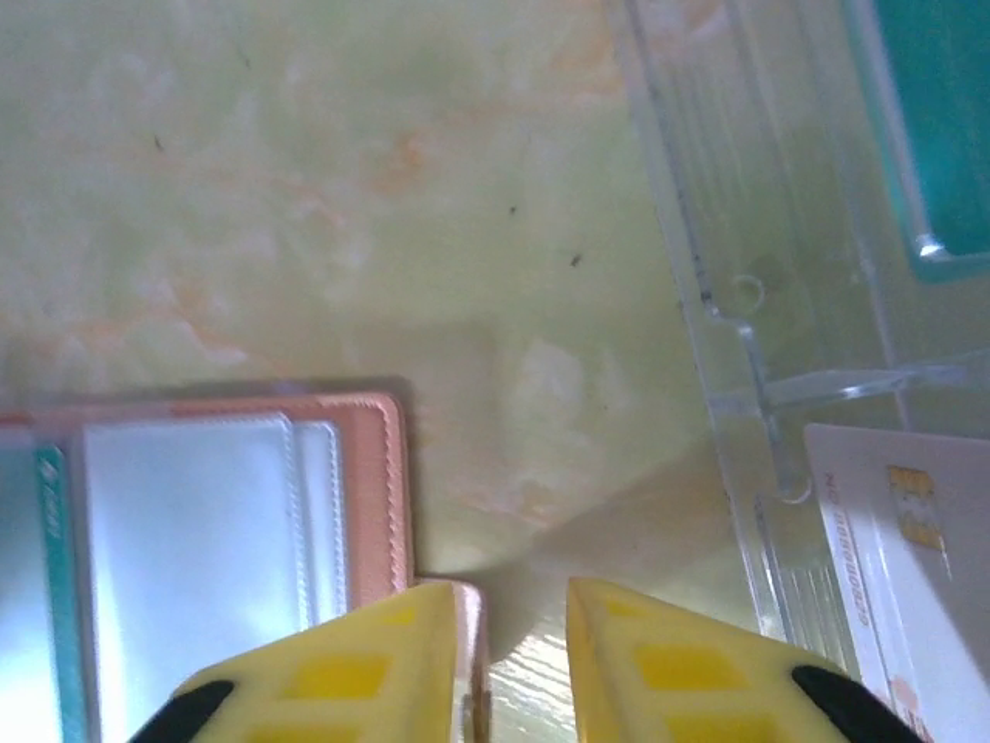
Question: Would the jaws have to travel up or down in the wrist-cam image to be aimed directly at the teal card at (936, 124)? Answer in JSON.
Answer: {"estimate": "up"}

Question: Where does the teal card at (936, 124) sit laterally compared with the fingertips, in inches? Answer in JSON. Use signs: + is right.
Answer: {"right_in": 2.1}

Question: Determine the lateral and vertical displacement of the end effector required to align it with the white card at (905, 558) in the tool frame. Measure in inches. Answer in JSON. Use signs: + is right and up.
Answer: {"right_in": 2.3, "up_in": 0.4}

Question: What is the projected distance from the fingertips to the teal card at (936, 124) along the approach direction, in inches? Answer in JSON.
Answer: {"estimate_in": 0.5}

